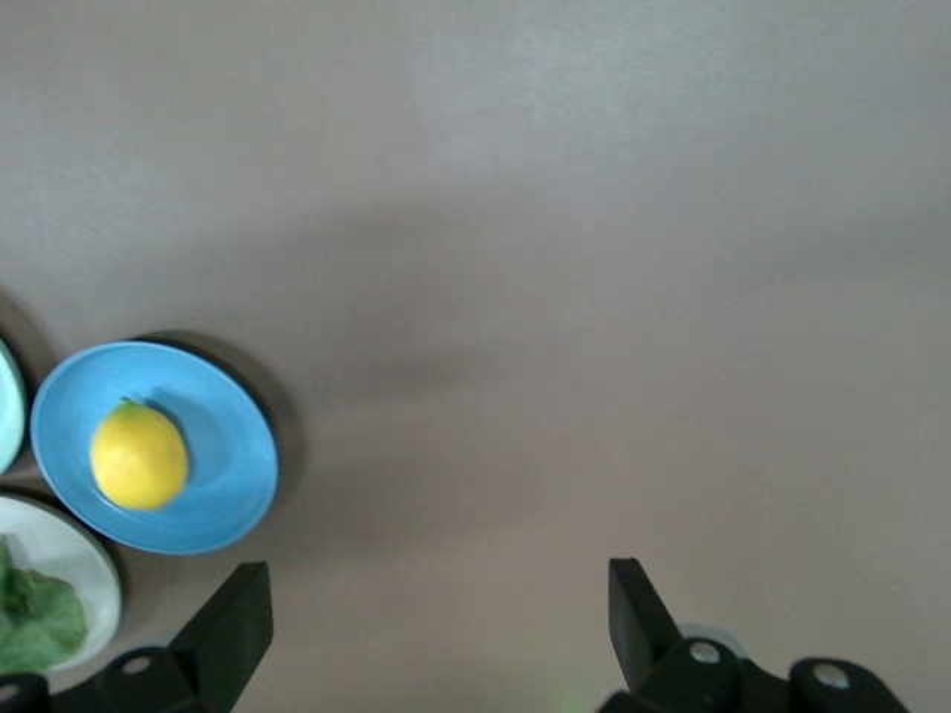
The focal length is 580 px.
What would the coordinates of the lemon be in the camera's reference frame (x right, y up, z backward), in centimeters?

(-25.8, -7.2, -43.0)

